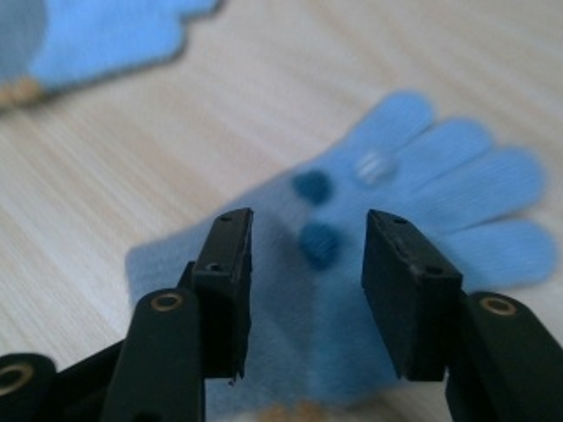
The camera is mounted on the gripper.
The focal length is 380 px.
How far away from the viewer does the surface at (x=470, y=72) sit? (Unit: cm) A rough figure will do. 14
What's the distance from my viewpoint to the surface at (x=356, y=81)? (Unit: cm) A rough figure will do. 15
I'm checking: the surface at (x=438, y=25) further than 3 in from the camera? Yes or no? Yes
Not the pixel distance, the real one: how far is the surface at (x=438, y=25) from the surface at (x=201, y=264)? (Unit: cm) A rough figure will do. 14
